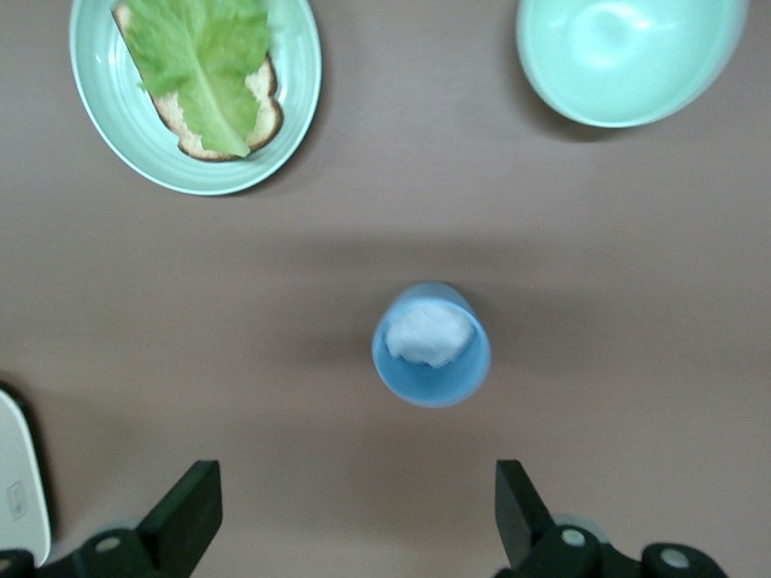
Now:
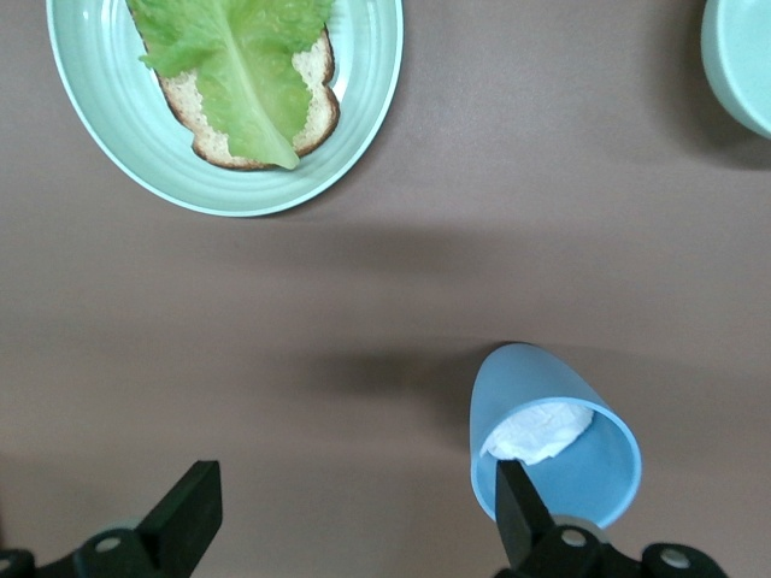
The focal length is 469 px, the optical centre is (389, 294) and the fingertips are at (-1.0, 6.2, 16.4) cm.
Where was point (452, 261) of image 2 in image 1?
[374, 222]
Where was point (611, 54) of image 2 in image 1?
[476, 63]
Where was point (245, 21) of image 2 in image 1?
[209, 55]
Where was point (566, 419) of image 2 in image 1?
[452, 327]
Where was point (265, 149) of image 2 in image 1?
[226, 144]
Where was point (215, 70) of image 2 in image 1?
[190, 91]
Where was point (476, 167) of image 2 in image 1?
[386, 151]
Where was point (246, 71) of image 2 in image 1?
[211, 90]
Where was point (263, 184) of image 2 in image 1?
[231, 171]
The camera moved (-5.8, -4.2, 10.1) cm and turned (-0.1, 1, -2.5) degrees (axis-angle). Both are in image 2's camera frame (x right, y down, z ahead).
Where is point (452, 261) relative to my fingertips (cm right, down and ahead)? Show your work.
Match in image 1: (374, 222)
Lens distortion: small
Without the rotation = (374, 222) rotated by (0.1, -1, 2.5) degrees = (369, 220)
Shift in x = 369 - 452 = -83 px
Pixels from centre = 369 - 389 = -20 px
Depth = (focal length * move right - pixels from centre * move ahead) / shift = (469 * (-5.8) - (-20) * 10.1) / (-83) = (-2720.2 - (-202)) / (-83) = -2518.2 / (-83) = 30.3 cm
Right of the camera = (x - centre x) * depth / focal length = (452 - 389) * 30.3 / 469 = 4.1 cm
Down from the camera = (y - centre y) * depth / focal length = (261 - 294) * 30.3 / 469 = -2.1 cm
From the fingertips = (right, down, depth) - fingertips = (4.1, -2.1, 30.3) - (-1.0, 6.2, 16.4) = (5.1, -8.3, 13.9) cm
Is that point where the fingertips would close? no
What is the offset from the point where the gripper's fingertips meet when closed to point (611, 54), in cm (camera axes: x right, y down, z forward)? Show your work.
Match in image 1: (476, 63)
Lens distortion: small
Without the rotation = (476, 63) rotated by (0.1, -1, 2.5) degrees = (478, 67)
Shift in x = 478 - 611 = -133 px
Pixels from centre = 478 - 389 = 89 px
Depth = (focal length * move right - pixels from centre * move ahead) / shift = (469 * (-5.8) - 89 * 10.1) / (-133) = (-2720.2 - 898.9) / (-133) = -3619.1 / (-133) = 27.2 cm
Right of the camera: about 13.1 cm
Down from the camera: about -14.1 cm
From the fingertips = (right, down, depth) - fingertips = (13.1, -14.1, 27.2) - (-1.0, 6.2, 16.4) = (14.1, -20.3, 10.8) cm
Is that point where the fingertips would close? no
